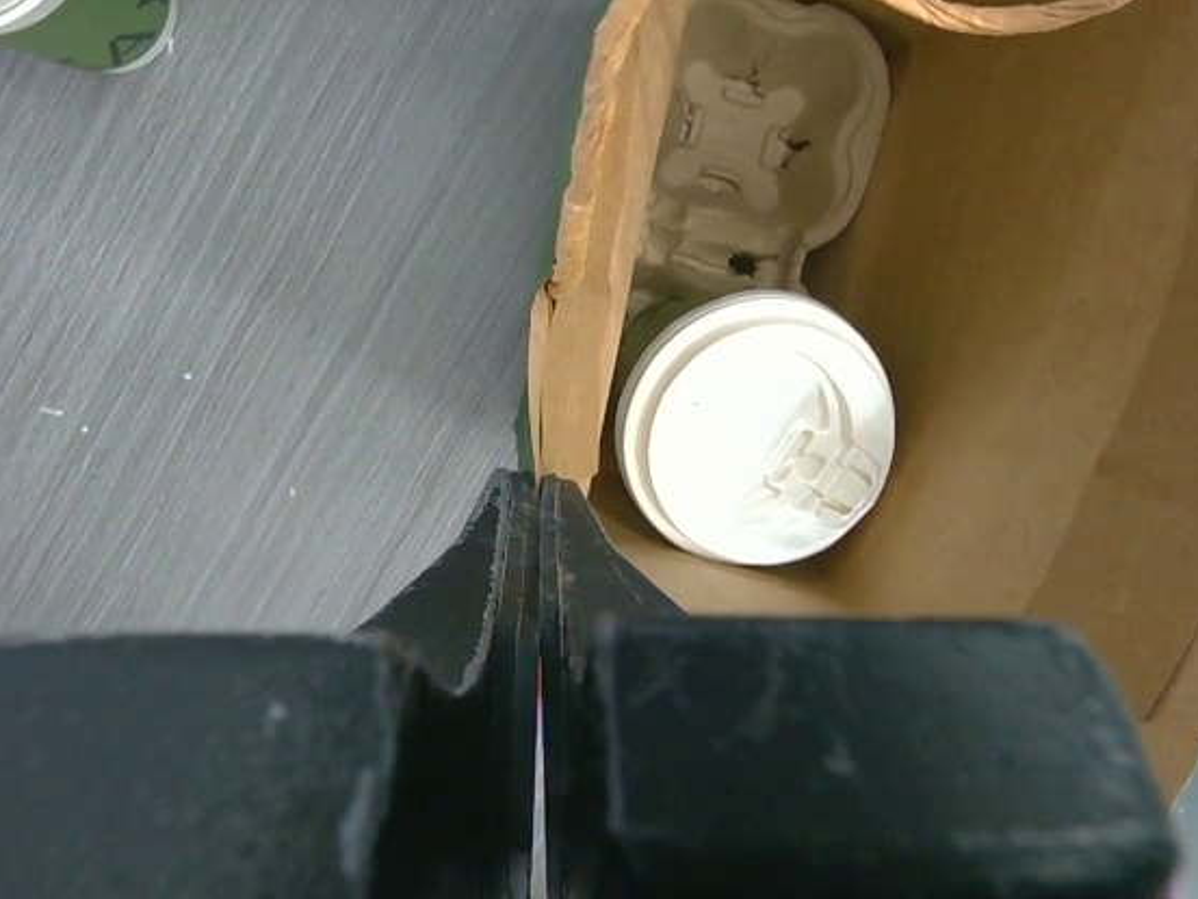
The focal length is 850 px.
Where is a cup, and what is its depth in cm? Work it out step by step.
Pixel: (757, 401)
Edge pixels: (616, 427), (893, 427)
Apparent size = 893 - 616 = 277 px
Actual size ≈ 8.5 cm
Distance = focal length · actual size / apparent size = 850 · 8.5 / 277 = 26.1 cm
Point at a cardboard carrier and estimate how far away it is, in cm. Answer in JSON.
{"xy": [1036, 265], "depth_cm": 23.4}
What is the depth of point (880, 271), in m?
0.320
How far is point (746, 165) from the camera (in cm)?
34.3
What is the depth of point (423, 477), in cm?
40.7
